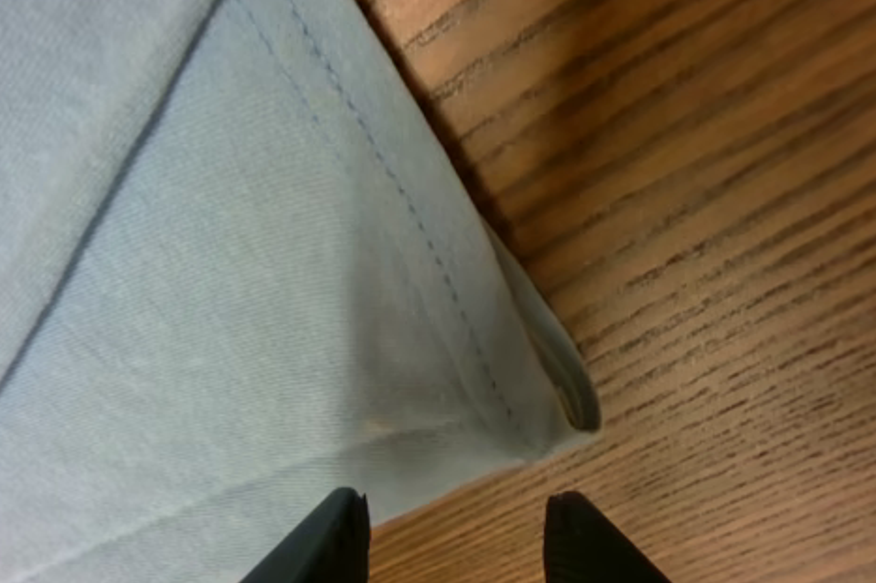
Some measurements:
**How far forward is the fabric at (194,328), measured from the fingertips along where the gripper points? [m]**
0.037 metres in the pointing direction.

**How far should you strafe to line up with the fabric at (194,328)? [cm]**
Around 5.3 centimetres to the left.

